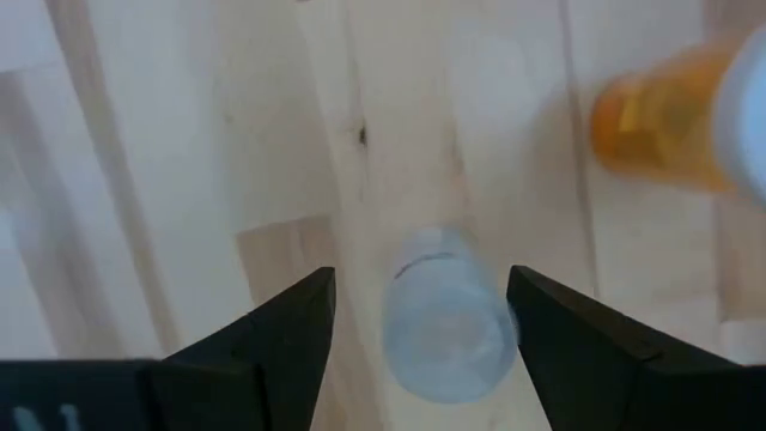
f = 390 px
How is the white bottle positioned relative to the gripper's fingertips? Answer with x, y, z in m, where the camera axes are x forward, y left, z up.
(-0.014, -0.004, -0.006)
